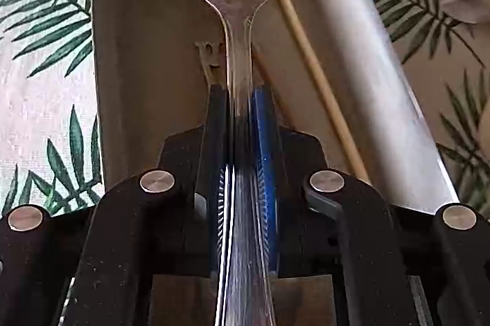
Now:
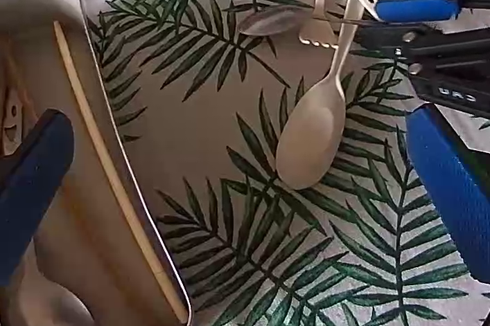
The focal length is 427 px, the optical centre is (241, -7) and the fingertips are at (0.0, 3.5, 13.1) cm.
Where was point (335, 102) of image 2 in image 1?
out of view
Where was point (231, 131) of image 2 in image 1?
[443, 100]
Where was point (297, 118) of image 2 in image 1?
out of view
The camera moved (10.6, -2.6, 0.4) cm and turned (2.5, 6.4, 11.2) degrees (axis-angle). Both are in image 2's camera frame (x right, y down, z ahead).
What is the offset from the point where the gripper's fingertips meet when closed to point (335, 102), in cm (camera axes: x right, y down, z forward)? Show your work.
Match in image 1: out of view, so can't triangulate
Depth by eye ≈ 22.3 cm
Right of the camera ≈ 5.1 cm
Down from the camera ≈ 6.0 cm
From the fingertips = (right, down, depth) - fingertips = (5.1, 6.0, 22.3) - (0.0, 3.5, 13.1) = (5.1, 2.5, 9.2) cm
If I closed now, would that point be between the fingertips? no
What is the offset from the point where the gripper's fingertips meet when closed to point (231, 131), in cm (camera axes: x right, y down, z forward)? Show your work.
Match in image 1: (443, 100)
Lens distortion: too large to triangulate
Depth by eye ≈ 22.4 cm
Right of the camera ≈ -0.5 cm
Down from the camera ≈ 7.6 cm
From the fingertips = (right, down, depth) - fingertips = (-0.5, 7.6, 22.4) - (0.0, 3.5, 13.1) = (-0.5, 4.1, 9.3) cm
If I closed now, would that point be between the fingertips? no
